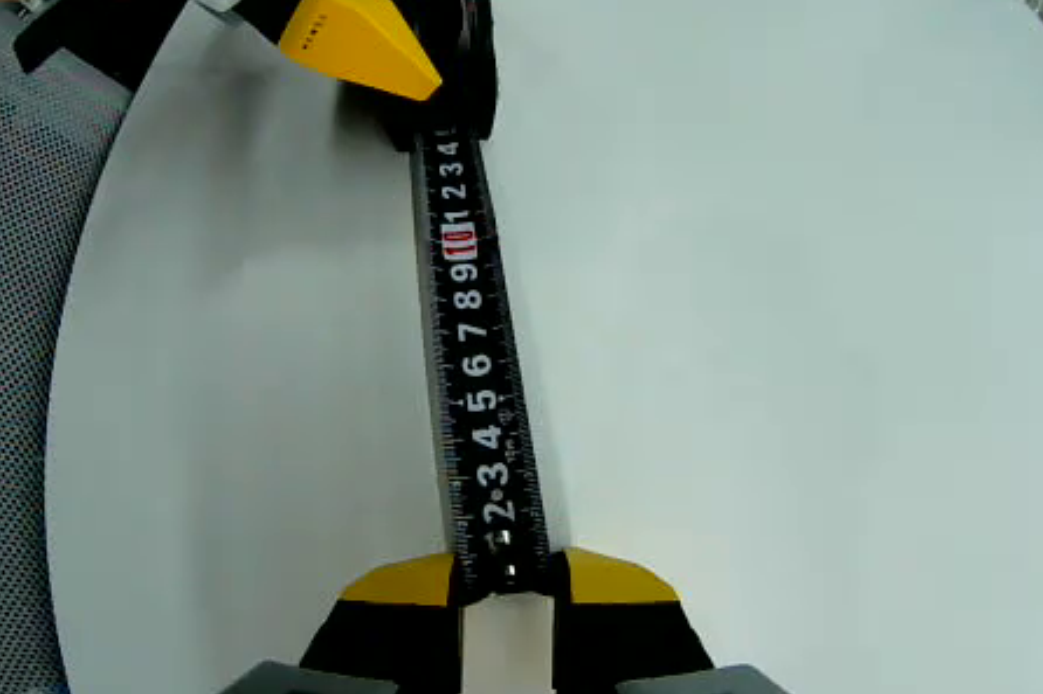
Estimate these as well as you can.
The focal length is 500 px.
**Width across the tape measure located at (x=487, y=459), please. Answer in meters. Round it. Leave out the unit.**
0.02

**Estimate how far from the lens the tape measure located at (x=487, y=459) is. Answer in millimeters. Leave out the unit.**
114

